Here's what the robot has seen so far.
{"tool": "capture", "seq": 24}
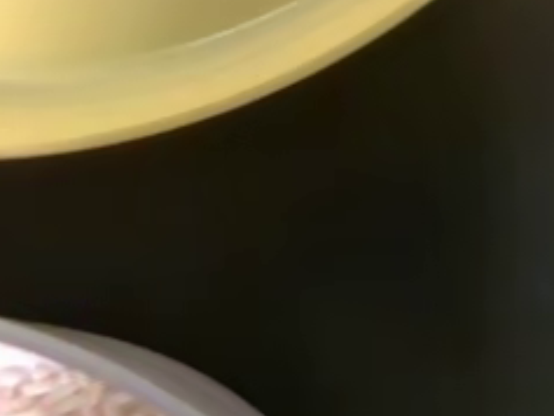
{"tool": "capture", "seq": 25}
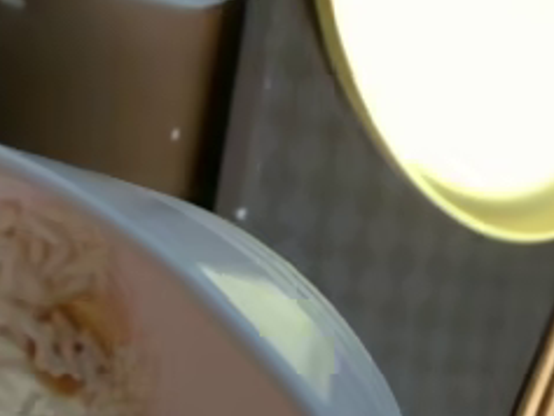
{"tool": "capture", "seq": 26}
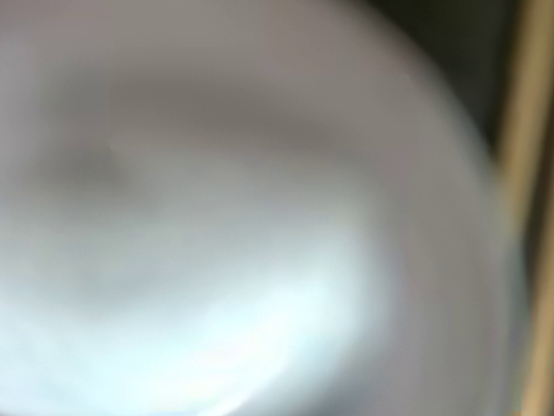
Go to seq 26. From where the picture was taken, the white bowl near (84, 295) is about 157 millimeters away.
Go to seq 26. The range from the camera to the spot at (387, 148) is 160 millimeters.
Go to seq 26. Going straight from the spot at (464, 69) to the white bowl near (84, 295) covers 89 millimeters.
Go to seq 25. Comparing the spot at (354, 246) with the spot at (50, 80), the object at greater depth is the spot at (354, 246).
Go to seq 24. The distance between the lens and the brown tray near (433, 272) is 110 millimeters.
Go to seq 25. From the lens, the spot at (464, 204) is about 263 millimeters away.
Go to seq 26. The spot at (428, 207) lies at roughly 161 millimeters from the camera.
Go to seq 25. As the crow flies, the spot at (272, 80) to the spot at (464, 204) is 82 millimeters.
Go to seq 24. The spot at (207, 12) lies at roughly 109 millimeters from the camera.
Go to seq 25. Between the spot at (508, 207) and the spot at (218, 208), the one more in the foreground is the spot at (218, 208).
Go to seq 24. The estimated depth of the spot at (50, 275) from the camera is 117 millimeters.
